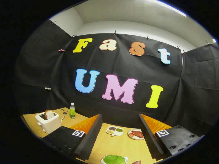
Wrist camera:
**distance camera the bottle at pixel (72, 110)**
About 66.5 cm from the camera.

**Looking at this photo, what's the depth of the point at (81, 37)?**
Maybe 103.2 cm.

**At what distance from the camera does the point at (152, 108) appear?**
Somewhere near 66.6 cm.

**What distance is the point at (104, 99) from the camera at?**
It's roughly 79.6 cm from the lens.

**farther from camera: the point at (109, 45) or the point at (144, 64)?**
The more distant is the point at (109, 45).

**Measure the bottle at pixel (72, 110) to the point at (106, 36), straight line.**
That's roughly 116.1 cm.

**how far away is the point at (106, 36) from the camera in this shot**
90.4 cm, roughly.

